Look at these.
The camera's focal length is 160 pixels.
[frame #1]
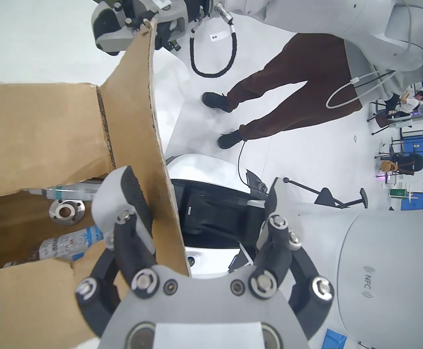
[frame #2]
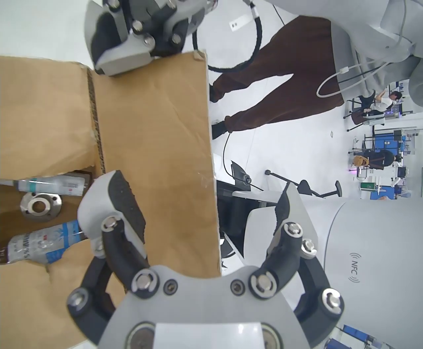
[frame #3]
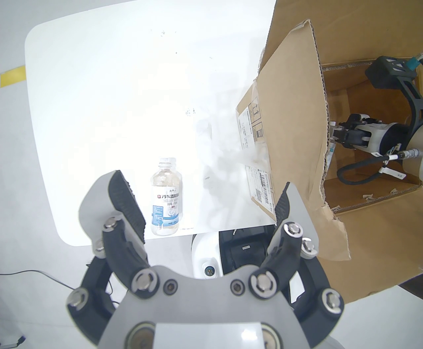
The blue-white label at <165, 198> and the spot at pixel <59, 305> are 158.0 cm apart.
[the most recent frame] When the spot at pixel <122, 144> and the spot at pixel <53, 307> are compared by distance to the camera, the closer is the spot at pixel <122, 144>.
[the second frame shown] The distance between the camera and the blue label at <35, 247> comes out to 20.3 cm.
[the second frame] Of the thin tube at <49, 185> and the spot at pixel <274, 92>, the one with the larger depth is the spot at pixel <274, 92>.
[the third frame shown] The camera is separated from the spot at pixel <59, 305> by 106.8 cm.
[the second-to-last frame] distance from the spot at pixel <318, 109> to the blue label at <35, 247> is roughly 90.8 cm
